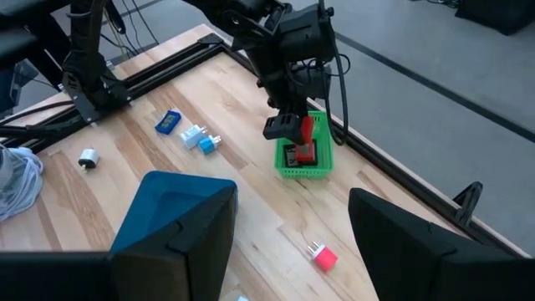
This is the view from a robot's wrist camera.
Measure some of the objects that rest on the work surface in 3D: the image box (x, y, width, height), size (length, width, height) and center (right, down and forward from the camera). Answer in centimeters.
- red power adapter: [308, 242, 30, 31]; [5.1, 3.1, 3.3]; [9.1, 18.4, 46.8] cm
- white power adapter: [180, 125, 27, 25]; [6.0, 2.9, 3.6]; [-16.5, -3.0, 62.7] cm

